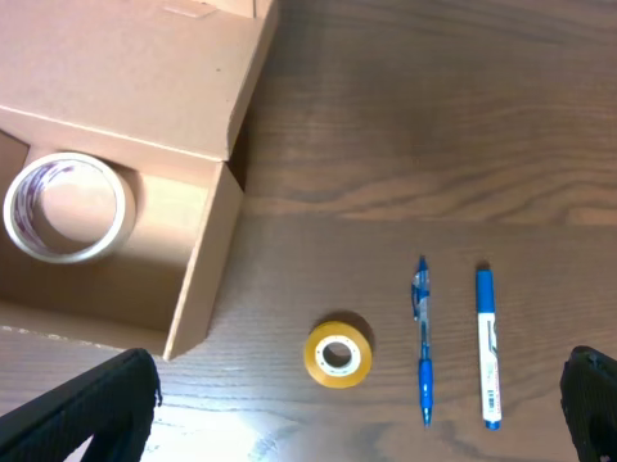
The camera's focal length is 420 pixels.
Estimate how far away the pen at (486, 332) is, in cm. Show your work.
True span ≈ 13.9 cm
Endpoints: (483, 269), (492, 428)
Span in the image = √((492 − 483)² + (428 − 269)²) = 159 px
Depth = focal length × true span ÷ span in the image = 420 × 13.9 ÷ 159 = 36.7 cm
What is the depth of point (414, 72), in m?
0.410
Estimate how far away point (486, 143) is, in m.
0.410
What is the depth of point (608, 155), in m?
0.424
